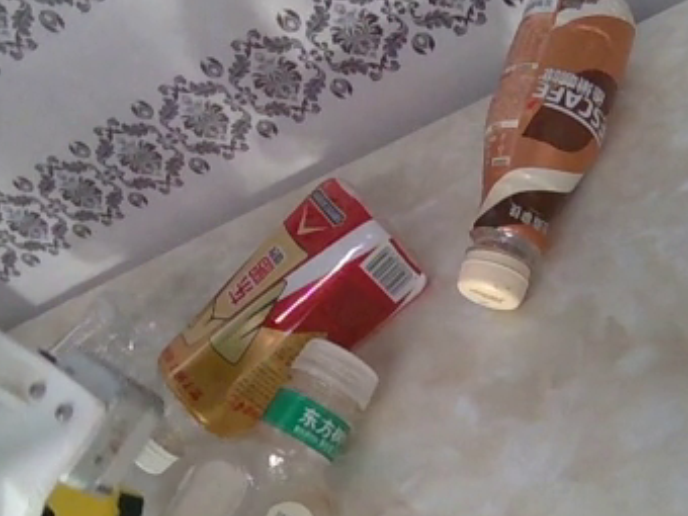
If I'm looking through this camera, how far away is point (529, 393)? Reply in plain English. Maybe 351 mm.
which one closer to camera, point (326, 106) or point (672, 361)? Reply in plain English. Point (672, 361) is in front.
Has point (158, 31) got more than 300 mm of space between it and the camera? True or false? true
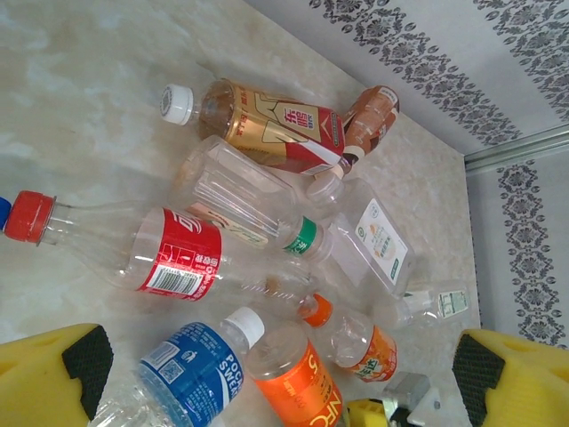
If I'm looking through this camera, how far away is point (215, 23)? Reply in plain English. Maybe 372 mm.
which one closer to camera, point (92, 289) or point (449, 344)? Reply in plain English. Point (92, 289) is in front.
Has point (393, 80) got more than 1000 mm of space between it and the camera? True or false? false
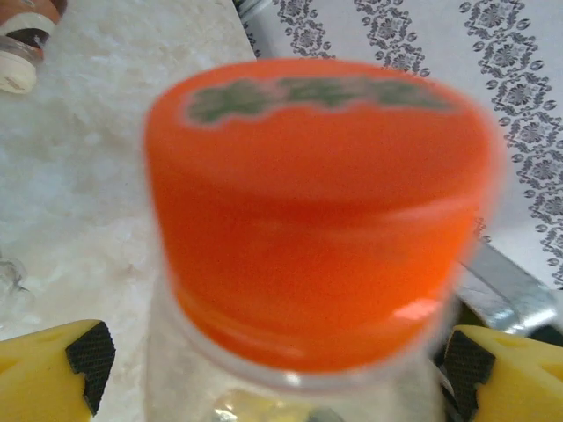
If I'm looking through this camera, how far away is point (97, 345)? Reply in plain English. Maybe 87 mm.
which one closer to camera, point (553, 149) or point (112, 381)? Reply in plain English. Point (112, 381) is in front.
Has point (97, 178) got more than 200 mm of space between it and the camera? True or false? true
